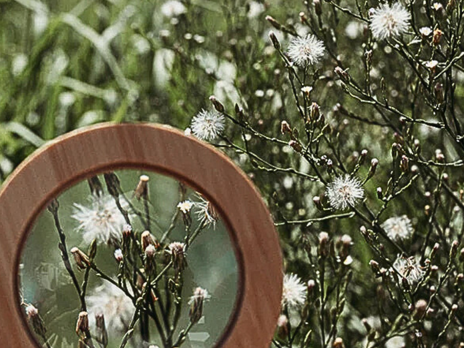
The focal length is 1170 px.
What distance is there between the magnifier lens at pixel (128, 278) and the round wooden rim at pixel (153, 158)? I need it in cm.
5.4
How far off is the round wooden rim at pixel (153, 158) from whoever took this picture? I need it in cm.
36.1
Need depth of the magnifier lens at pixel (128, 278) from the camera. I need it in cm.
39.7
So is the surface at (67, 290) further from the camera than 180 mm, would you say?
yes
